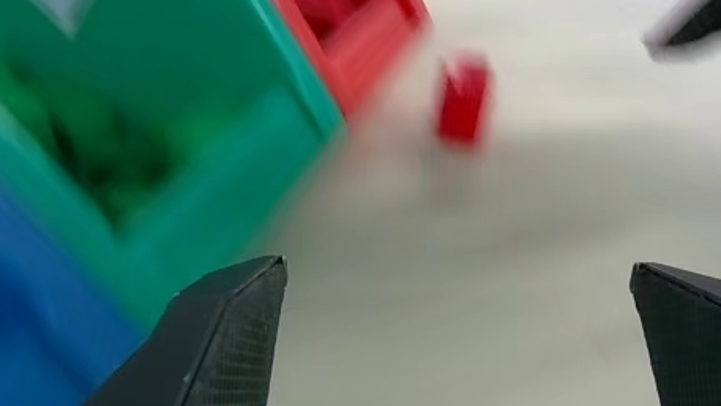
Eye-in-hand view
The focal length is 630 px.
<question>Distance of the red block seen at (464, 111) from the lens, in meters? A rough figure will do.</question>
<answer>Roughly 0.28 m from the viewpoint.</answer>
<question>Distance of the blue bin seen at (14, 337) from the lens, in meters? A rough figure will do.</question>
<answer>Roughly 0.13 m from the viewpoint.</answer>
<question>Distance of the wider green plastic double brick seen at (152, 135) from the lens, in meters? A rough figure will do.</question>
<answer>Roughly 0.24 m from the viewpoint.</answer>
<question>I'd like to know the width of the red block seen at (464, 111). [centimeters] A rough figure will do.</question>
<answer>2 cm or so.</answer>
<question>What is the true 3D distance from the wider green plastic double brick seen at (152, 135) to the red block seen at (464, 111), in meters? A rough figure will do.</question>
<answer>My estimate is 0.13 m.</answer>
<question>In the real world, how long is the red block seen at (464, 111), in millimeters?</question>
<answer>Somewhere around 38 mm.</answer>
